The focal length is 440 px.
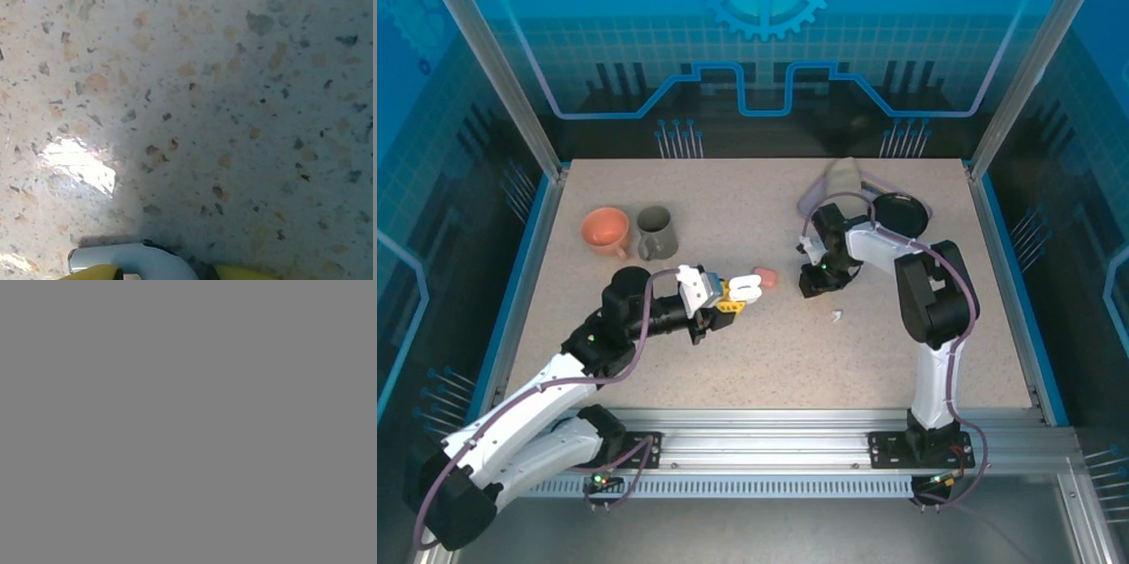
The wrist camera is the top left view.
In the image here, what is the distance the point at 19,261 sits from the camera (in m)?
0.105

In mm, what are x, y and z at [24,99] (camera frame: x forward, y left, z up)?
(89, 34, 8)

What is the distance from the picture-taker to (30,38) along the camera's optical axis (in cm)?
8.4

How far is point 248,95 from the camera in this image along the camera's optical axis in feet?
0.258

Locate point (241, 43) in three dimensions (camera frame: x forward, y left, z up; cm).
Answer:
(7.6, -0.9, 1.7)

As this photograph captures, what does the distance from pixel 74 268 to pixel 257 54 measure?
62mm

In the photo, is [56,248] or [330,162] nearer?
[330,162]

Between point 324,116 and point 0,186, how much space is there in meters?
0.072

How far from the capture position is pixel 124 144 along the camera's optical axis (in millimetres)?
88

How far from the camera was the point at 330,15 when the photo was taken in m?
0.071

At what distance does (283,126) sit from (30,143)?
5.3 centimetres

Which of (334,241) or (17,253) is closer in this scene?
(334,241)

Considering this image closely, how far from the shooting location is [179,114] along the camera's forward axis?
0.083 meters

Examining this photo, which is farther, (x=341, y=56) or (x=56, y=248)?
(x=56, y=248)

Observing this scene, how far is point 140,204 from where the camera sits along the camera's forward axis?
0.092m

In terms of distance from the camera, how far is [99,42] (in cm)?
8.1

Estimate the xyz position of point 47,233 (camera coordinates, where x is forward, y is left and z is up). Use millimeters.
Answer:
(100, 32, -22)

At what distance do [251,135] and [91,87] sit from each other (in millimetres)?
32

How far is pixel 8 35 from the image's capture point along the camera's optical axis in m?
0.085
